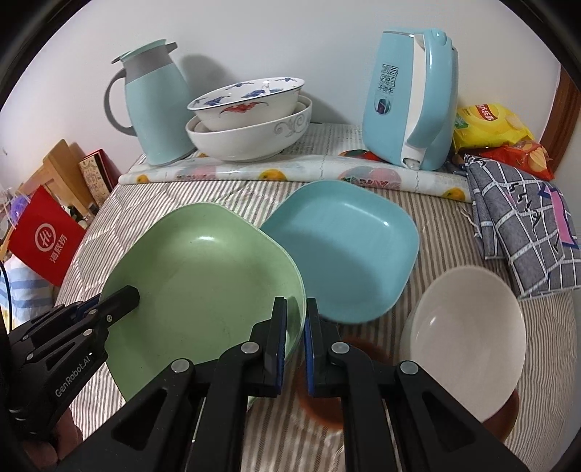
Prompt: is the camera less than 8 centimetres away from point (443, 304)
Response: No

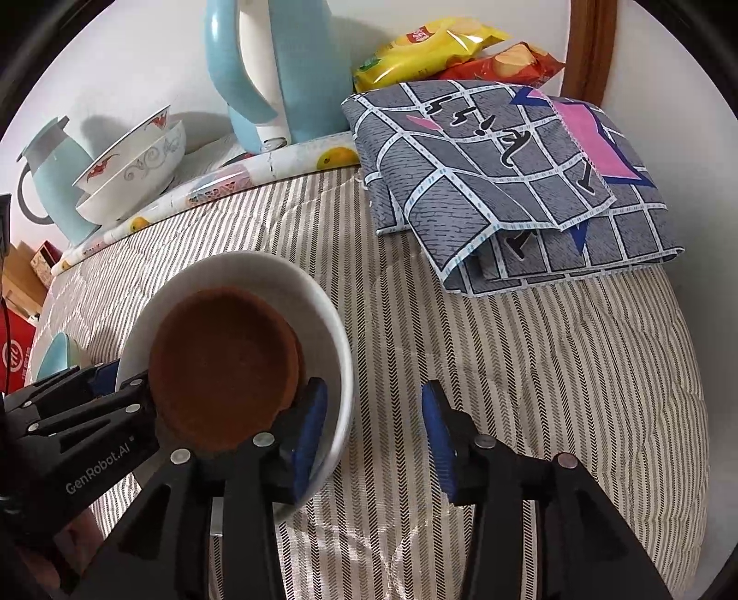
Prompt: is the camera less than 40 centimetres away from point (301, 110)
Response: Yes

